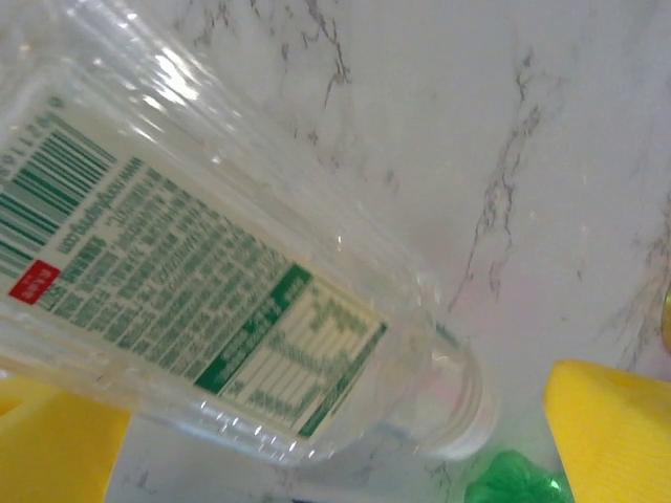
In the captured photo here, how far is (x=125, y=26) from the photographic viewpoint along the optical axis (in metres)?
0.095

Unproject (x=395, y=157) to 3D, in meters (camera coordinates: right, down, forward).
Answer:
(0.020, -0.030, 0.135)

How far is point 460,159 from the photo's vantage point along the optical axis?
14.5 centimetres

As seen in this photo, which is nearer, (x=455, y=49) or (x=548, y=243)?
(x=455, y=49)

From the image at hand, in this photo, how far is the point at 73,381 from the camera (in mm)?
77

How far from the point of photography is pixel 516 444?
23.9 cm

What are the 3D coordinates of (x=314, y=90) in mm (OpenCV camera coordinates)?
(-6, -45, 117)

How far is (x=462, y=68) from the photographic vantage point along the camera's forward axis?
13.1 cm

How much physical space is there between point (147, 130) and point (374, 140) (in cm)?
6.6

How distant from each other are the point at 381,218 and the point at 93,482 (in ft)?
0.346

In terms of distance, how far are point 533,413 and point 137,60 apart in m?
0.251

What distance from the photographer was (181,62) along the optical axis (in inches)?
4.01

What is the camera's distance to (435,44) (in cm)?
12.5

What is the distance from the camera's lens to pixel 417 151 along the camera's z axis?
0.449 ft

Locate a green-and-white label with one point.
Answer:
(199, 283)

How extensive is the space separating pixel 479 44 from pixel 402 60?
2.8cm

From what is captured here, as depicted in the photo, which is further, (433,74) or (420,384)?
(420,384)

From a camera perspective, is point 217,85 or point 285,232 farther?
point 285,232
